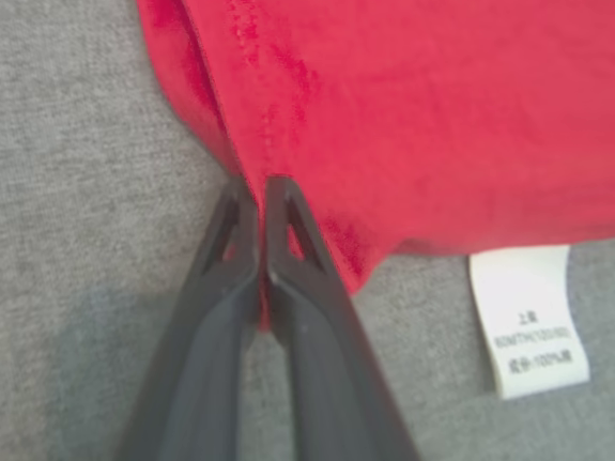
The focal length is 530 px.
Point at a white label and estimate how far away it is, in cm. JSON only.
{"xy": [518, 275], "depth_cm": 12.1}
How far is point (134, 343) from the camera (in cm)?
9.6
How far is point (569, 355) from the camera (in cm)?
11.9
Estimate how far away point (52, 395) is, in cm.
9.1
